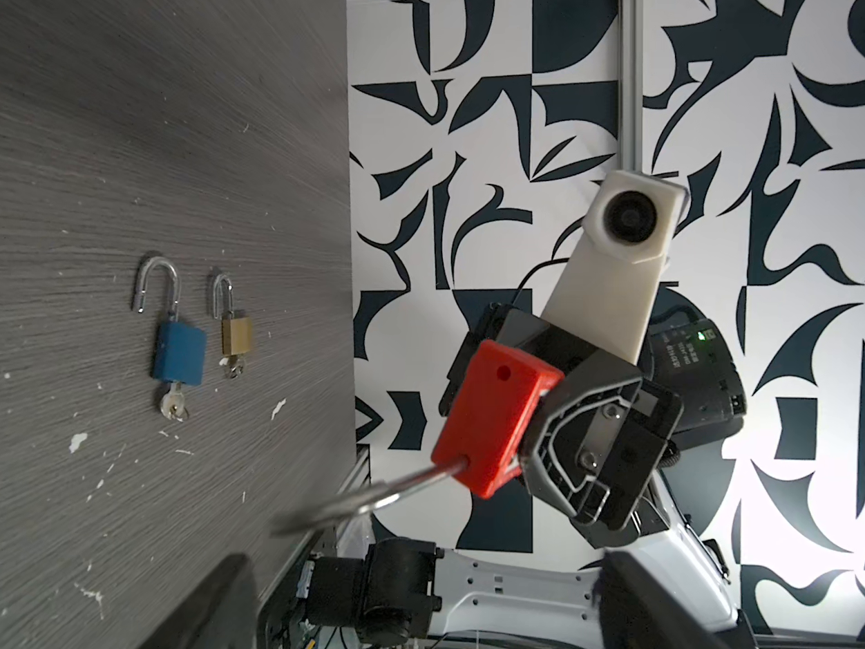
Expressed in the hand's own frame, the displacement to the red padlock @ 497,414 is 2.2 cm right, 0.7 cm up and 4.3 cm forward.
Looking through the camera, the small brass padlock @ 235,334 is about 37.4 cm away.
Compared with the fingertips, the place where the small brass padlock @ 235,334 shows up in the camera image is higher.
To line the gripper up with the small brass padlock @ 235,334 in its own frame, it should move 14.6 cm left and 9.2 cm down.
